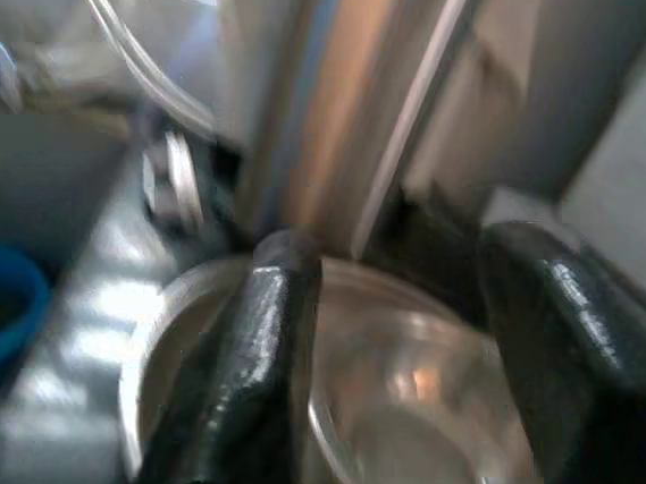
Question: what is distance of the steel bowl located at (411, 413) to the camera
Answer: Looks like 209 millimetres.

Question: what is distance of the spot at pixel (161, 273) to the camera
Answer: Looks like 270 millimetres.

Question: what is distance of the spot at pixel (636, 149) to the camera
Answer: Looks like 394 millimetres.

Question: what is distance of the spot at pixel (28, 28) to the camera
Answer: Looks like 413 millimetres.

